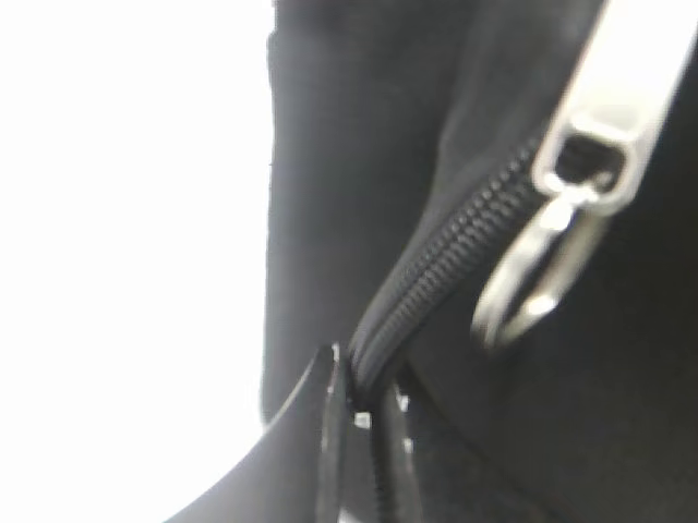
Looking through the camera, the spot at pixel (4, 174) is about 273 millimeters away.
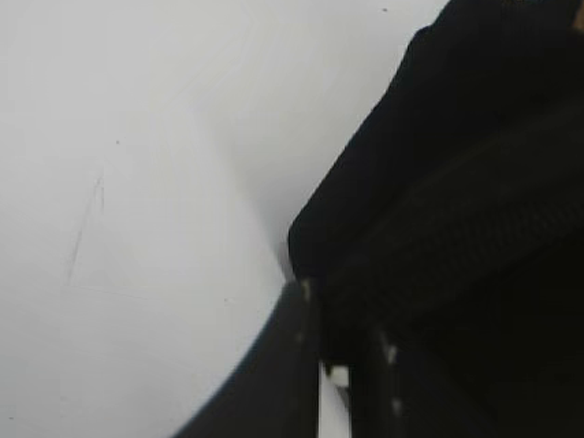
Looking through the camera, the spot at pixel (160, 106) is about 300 millimeters away.
